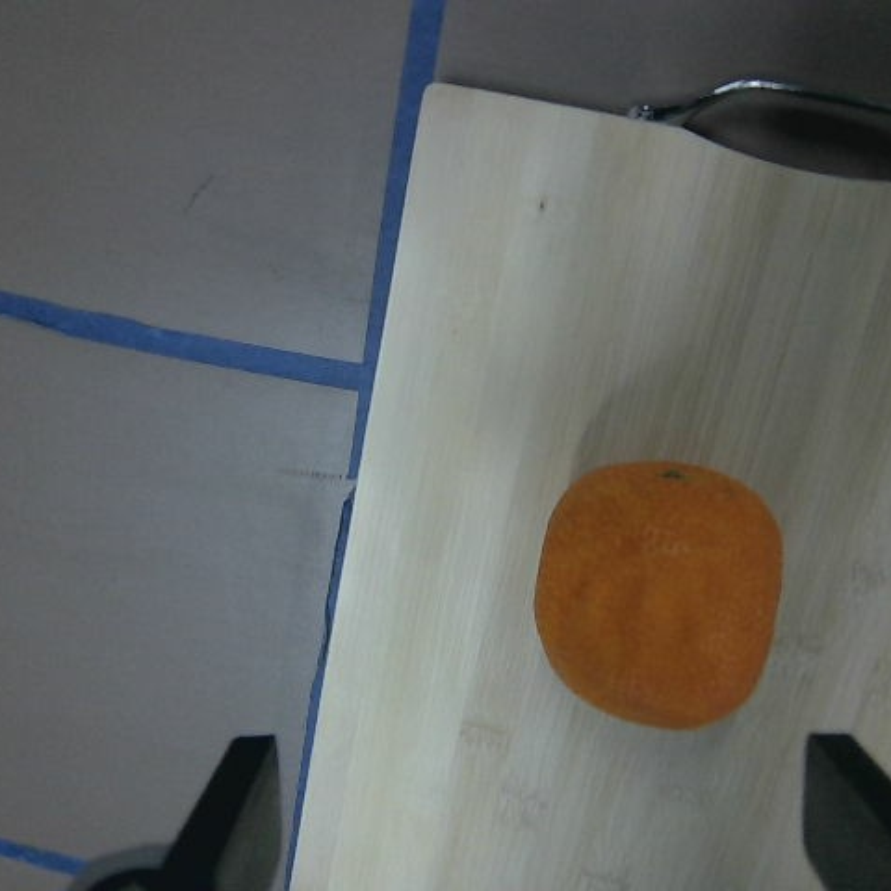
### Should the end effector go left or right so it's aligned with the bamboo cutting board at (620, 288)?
right

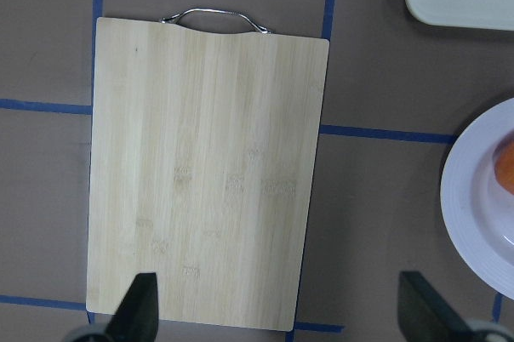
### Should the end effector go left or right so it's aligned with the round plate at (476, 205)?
right

